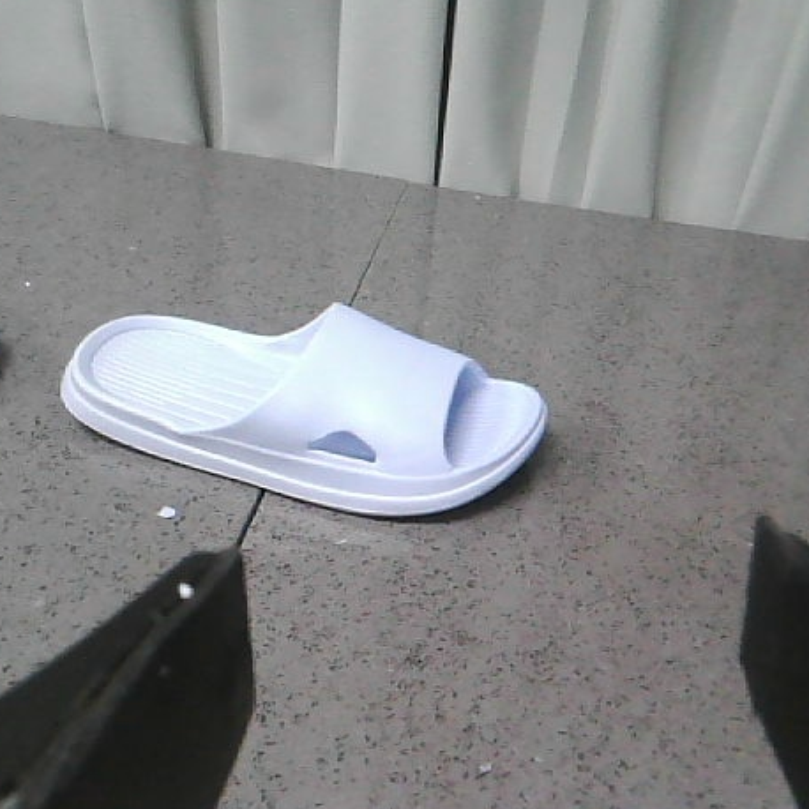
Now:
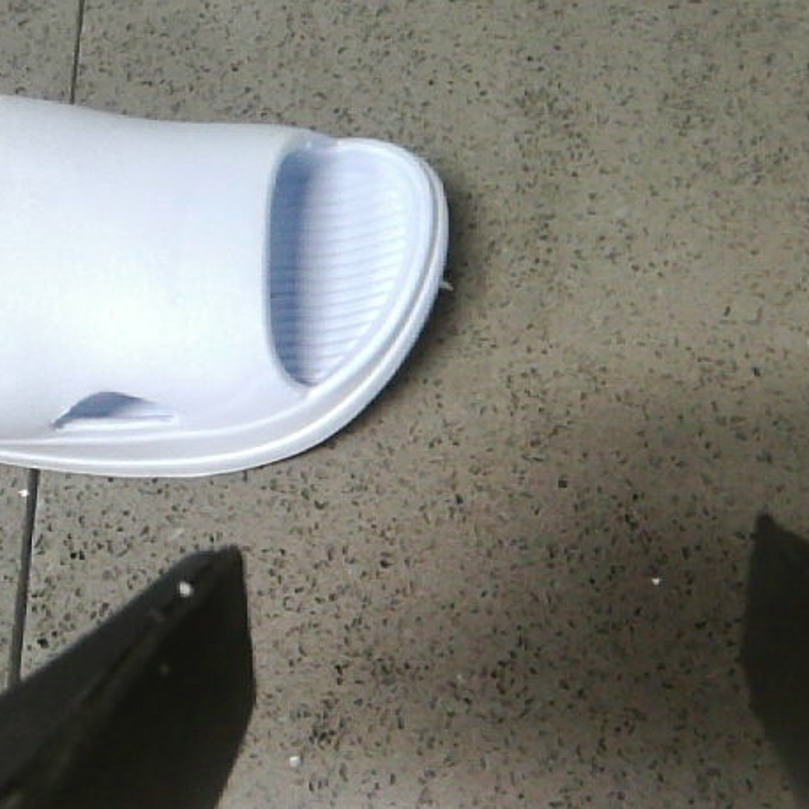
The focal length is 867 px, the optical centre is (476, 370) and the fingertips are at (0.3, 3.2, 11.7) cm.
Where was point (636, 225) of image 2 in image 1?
[648, 469]
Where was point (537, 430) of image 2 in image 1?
[576, 545]
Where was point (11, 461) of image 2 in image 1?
[254, 480]
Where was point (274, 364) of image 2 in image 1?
[442, 445]
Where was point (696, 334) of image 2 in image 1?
[680, 524]
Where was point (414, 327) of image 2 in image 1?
[518, 458]
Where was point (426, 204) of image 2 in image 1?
[536, 410]
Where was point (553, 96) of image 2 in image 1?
[606, 406]
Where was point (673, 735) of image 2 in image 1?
[646, 715]
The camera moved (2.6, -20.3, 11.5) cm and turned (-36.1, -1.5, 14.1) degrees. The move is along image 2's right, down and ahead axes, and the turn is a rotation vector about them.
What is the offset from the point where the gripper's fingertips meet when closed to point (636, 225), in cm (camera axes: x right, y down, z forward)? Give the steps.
Same point in image 1: (648, 469)
Lens distortion: small
Without the rotation = (648, 469) rotated by (36.1, 1.5, -14.1) degrees = (647, -178)
Disparity in y = -178 - 225 = -403 px
Pixels from centre = -178 - 370 = -548 px
Depth = (focal length · move down - pixels from centre · move ahead) / disparity = (867 · (-20.3) - (-548) · 11.5) / (-403) = (-17600.1 - (-6302)) / (-403) = -11298.1 / (-403) = 28.0 cm
Right of the camera = (x - centre x) · depth / focal length = (636 - 476) · 28.0 / 867 = 5.2 cm
Down from the camera = (y - centre y) · depth / focal length = (225 - 370) · 28.0 / 867 = -4.7 cm
Offset = (right, down, depth) - fingertips = (5.2, -4.7, 28.0) - (0.3, 3.2, 11.7) = (4.9, -7.9, 16.3) cm
Between the fingers? no
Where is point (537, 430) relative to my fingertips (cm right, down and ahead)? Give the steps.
Same point in image 1: (576, 545)
Lens distortion: small
Without the rotation = (576, 545) rotated by (36.1, 1.5, -14.1) degrees = (579, -61)
Disparity in y = -61 - 430 = -491 px
Pixels from centre = -61 - 370 = -431 px
Depth = (focal length · move down - pixels from centre · move ahead) / disparity = (867 · (-20.3) - (-431) · 11.5) / (-491) = (-17600.1 - (-4956.5)) / (-491) = -12643.6 / (-491) = 25.8 cm
Right of the camera = (x - centre x) · depth / focal length = (537 - 476) · 25.8 / 867 = 1.8 cm
Down from the camera = (y - centre y) · depth / focal length = (430 - 370) · 25.8 / 867 = 1.8 cm
Offset = (right, down, depth) - fingertips = (1.8, 1.8, 25.8) - (0.3, 3.2, 11.7) = (1.5, -1.4, 14.1) cm
Between the fingers? no
